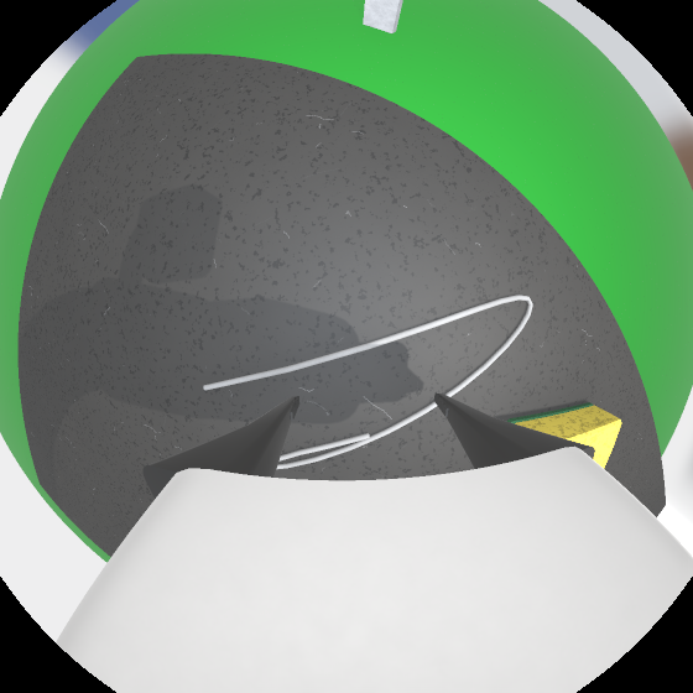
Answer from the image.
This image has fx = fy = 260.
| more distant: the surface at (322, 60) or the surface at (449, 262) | the surface at (322, 60) |
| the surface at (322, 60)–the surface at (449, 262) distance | 143.8 cm |
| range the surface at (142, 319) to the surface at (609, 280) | 183.9 cm |
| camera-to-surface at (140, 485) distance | 15.8 cm |
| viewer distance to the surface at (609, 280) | 89.2 cm |
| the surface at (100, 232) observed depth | 11.6 cm |
